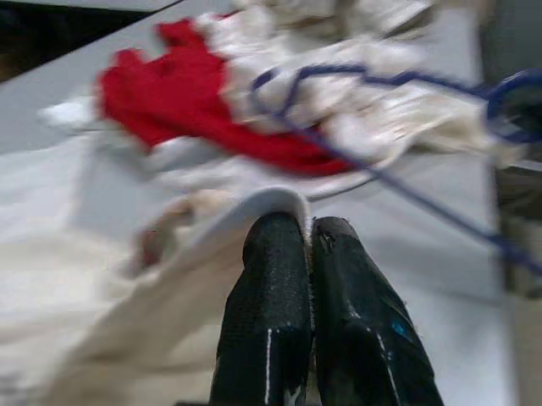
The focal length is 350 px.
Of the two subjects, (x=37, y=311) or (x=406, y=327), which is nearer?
(x=406, y=327)

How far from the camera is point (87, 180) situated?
37.2 centimetres

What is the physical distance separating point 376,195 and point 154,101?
0.853 feet

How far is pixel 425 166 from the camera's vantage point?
1.210 feet

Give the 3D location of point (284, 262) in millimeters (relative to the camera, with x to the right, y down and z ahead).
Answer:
(2, 11, 66)

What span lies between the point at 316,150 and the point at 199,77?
182mm

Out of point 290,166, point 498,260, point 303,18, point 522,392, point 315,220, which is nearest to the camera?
point 315,220

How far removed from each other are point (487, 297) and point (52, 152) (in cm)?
47.8

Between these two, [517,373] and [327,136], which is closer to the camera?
[517,373]

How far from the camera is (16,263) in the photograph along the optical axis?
27.0cm

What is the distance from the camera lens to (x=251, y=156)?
0.36 m

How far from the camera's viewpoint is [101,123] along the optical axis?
43.5cm

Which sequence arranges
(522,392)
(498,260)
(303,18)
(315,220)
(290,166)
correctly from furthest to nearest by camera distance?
(303,18) → (290,166) → (498,260) → (522,392) → (315,220)

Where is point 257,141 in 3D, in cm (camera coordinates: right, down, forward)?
(-1.7, -6.4, 35.4)

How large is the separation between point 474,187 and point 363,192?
11.2 centimetres

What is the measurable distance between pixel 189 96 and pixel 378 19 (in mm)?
462

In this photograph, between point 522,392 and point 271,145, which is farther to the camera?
point 271,145

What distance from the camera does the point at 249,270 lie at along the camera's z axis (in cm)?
6.7

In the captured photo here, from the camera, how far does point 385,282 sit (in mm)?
67

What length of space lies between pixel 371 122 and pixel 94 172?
31.1 centimetres

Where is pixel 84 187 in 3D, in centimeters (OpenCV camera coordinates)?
(-20.1, -1.8, 36.3)

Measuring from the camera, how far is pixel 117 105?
0.40 metres

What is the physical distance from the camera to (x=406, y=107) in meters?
0.41
